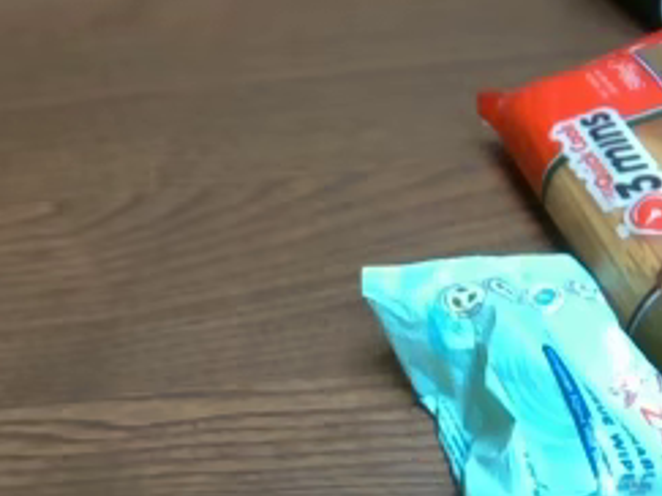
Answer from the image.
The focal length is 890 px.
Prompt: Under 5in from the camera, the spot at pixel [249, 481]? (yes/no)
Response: no

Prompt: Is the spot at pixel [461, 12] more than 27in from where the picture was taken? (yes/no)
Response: no

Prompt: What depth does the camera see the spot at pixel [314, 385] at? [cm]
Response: 30.5

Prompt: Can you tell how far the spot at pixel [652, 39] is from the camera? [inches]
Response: 15.4

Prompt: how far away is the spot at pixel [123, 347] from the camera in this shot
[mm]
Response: 321

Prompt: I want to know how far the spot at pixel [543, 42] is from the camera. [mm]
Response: 487

